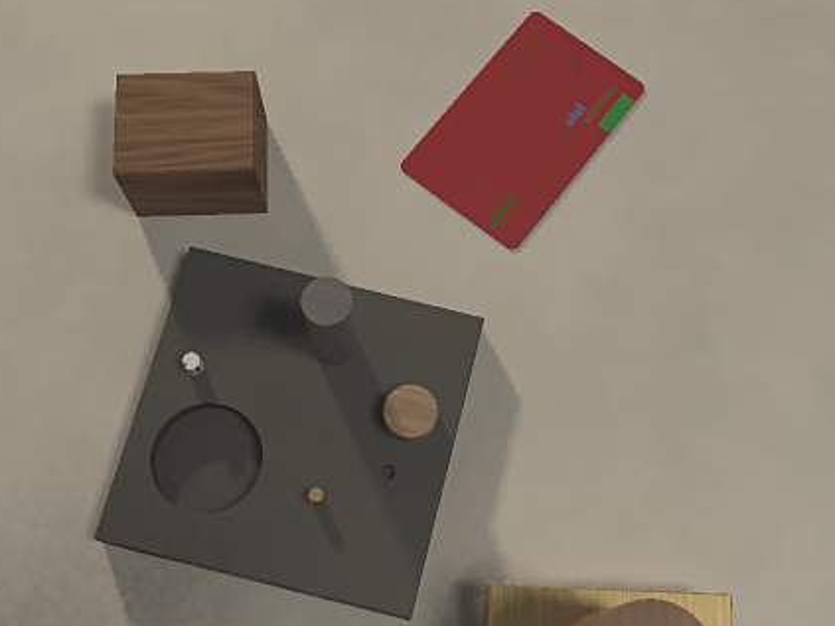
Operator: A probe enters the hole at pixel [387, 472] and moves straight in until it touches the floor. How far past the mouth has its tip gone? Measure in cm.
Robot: 0.3cm
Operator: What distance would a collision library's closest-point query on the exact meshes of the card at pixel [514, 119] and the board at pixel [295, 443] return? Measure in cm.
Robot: 3.2cm
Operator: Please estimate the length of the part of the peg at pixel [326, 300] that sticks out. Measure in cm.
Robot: 4.8cm
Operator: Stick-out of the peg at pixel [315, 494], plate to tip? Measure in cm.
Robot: 0.7cm
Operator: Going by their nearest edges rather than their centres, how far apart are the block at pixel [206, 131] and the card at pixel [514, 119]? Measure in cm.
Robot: 4.9cm
